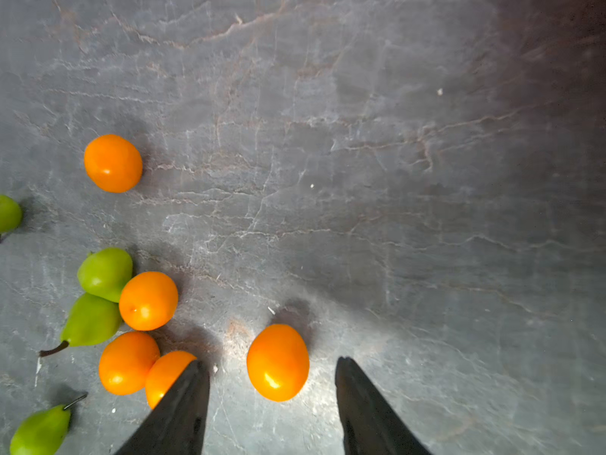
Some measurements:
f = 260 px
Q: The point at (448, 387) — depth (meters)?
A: It's about 0.135 m away.
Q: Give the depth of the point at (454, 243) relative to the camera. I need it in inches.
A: It's about 5.3 in away.
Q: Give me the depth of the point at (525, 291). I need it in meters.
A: Roughly 0.130 m.
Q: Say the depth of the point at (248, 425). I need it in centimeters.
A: Its depth is about 15.3 cm.
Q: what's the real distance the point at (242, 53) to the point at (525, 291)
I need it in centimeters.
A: approx 18.9 cm
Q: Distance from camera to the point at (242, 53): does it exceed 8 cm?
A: yep
